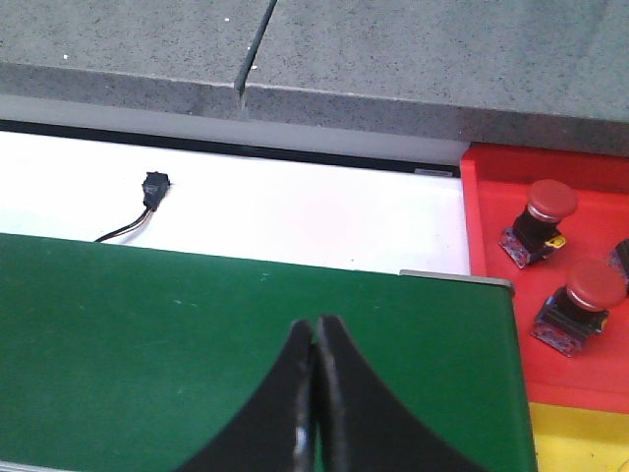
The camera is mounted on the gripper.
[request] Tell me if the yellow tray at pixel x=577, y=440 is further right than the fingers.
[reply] yep
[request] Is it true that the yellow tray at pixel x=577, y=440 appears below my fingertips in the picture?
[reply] yep
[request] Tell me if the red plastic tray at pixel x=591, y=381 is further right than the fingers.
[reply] yep
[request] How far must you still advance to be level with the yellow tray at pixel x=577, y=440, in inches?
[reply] around 6.5 in
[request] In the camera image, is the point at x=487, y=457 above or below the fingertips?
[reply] below
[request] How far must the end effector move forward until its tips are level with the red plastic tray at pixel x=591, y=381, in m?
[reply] around 0.201 m
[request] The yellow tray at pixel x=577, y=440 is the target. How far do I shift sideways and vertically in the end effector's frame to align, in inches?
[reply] right 7.0 in and down 7.3 in
